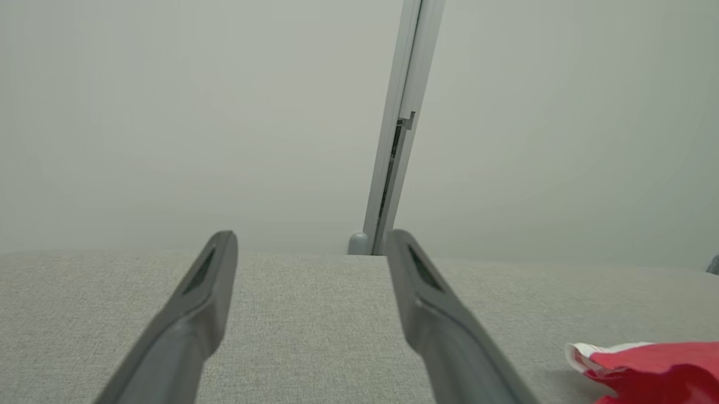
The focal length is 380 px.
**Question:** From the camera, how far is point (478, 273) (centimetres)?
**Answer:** 46.3 centimetres

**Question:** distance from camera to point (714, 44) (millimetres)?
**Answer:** 808 millimetres

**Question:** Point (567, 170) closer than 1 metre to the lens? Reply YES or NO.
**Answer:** YES

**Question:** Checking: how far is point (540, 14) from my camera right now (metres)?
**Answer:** 0.709 metres

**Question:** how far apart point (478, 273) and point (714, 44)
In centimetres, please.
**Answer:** 79.0 centimetres

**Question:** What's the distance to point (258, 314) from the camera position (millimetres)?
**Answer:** 311 millimetres

